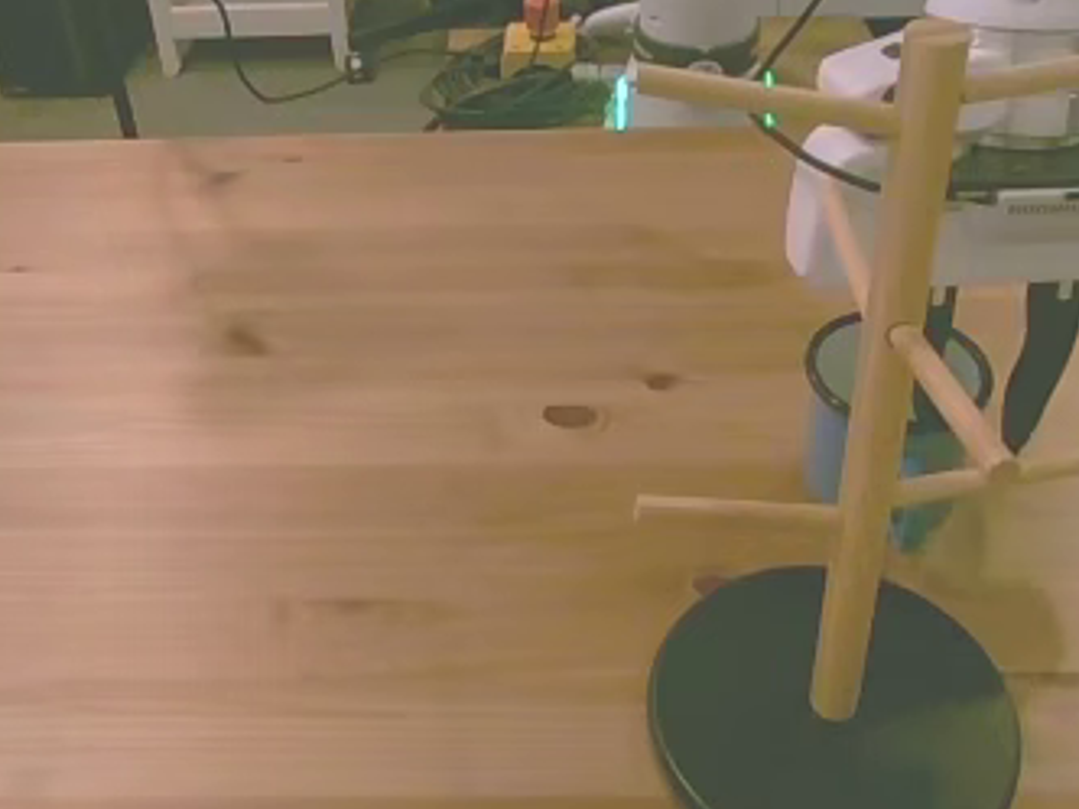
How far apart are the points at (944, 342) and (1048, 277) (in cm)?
5.7
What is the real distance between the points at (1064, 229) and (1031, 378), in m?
0.079
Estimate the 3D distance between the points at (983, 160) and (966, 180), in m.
0.011
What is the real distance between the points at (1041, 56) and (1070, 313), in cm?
14.2
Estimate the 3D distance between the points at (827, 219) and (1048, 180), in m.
0.104
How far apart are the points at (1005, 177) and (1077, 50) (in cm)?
7.0
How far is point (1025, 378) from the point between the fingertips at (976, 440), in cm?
4.2
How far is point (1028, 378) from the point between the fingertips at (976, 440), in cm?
4.4
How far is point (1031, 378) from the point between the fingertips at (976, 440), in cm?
4.4
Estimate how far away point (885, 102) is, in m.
0.547
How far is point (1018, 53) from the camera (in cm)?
53.6
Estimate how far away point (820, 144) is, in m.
0.577
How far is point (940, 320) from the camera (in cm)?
60.5
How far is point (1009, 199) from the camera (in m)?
0.580
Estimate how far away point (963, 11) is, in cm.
54.7
